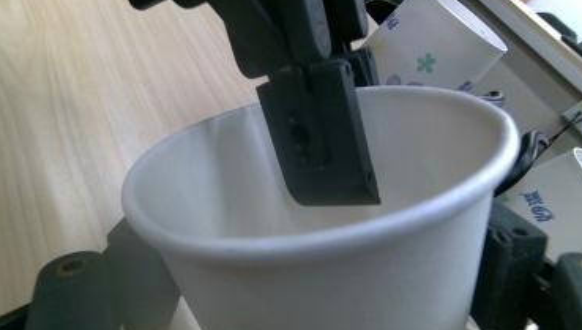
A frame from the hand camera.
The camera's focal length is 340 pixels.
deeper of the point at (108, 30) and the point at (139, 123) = point at (108, 30)
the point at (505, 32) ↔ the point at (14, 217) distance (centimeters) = 161.8
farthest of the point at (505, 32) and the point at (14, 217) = point at (505, 32)
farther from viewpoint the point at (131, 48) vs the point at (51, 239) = point at (131, 48)
